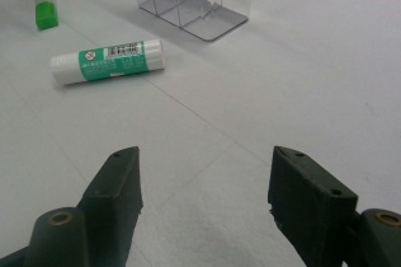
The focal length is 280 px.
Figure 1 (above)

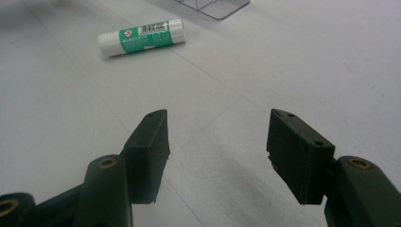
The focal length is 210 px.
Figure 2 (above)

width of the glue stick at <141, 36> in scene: 0.024 metres
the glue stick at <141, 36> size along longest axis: 0.096 metres
